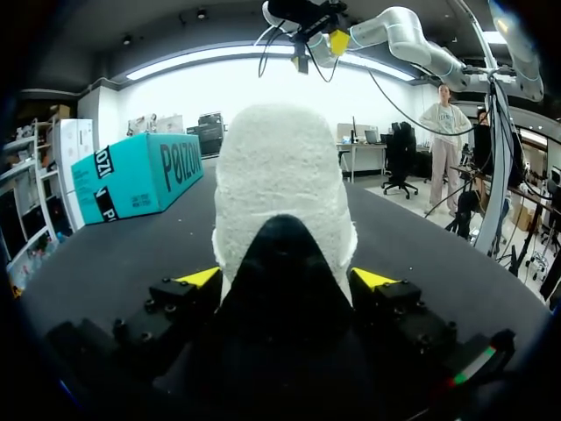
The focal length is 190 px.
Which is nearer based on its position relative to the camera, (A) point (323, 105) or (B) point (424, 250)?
(B) point (424, 250)

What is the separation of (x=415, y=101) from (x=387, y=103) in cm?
113.0

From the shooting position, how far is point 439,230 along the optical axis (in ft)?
0.580

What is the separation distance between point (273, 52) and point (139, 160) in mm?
3232

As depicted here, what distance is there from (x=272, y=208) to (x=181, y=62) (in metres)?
3.495

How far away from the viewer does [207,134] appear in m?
2.422

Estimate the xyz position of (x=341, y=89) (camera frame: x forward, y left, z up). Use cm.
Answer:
(286.8, -108.9, 220.2)

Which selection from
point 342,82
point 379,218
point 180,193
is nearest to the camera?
point 379,218

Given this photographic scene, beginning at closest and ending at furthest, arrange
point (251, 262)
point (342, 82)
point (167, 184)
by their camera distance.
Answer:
point (251, 262) < point (167, 184) < point (342, 82)

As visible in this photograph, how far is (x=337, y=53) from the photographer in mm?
177

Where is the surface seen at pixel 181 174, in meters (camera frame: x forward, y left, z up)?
(0.429, 0.268, 0.083)

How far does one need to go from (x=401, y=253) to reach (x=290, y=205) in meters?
0.144

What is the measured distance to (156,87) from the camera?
85.37 inches

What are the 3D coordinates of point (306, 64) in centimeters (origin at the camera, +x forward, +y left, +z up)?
(25.8, -4.1, 25.5)

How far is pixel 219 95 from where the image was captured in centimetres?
252.8

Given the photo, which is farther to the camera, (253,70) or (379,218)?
(253,70)

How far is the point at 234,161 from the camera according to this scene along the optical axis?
0.075 meters

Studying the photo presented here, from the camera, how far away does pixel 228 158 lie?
0.075 metres

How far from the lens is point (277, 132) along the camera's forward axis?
0.072 metres

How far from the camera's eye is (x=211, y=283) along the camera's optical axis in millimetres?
87

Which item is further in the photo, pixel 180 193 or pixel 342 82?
pixel 342 82

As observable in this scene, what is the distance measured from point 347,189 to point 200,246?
298mm

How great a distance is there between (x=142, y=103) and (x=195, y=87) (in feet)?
3.577
